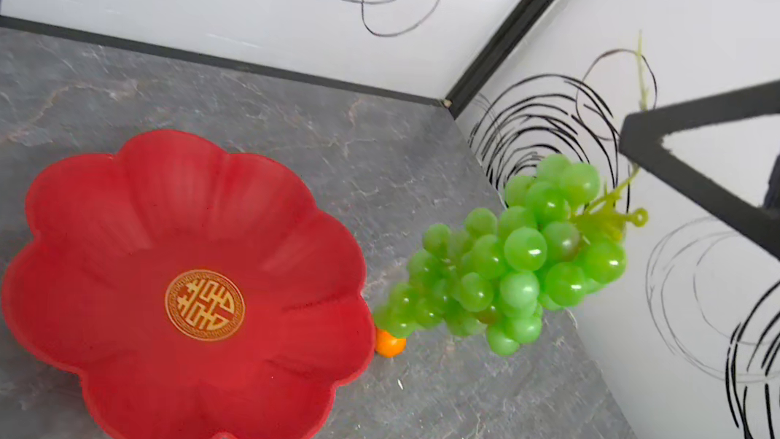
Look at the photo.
Measured across, the fruit bowl comes to 0.248 m.
The fruit bowl is at a depth of 0.419 m.
